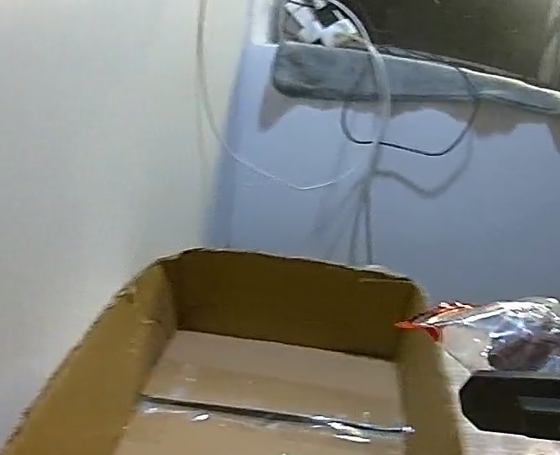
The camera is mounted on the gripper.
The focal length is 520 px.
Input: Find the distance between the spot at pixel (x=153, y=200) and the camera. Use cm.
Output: About 47.6 cm.
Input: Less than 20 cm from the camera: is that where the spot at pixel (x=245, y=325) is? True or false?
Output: False.
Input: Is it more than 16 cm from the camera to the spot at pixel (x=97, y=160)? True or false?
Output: True.
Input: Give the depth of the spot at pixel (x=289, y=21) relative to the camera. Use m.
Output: The spot at pixel (x=289, y=21) sits about 0.847 m away.
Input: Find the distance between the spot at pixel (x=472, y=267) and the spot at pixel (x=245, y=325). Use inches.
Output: It's about 21.4 in.
